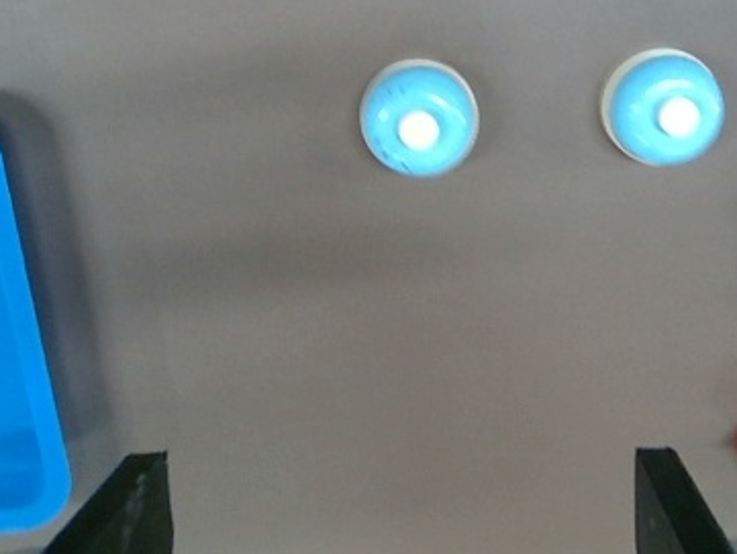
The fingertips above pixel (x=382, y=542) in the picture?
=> Yes
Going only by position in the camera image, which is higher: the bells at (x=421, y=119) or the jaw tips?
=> The bells at (x=421, y=119)
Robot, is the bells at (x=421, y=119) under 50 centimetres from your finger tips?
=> Yes
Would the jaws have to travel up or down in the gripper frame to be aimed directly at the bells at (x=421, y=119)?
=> Up
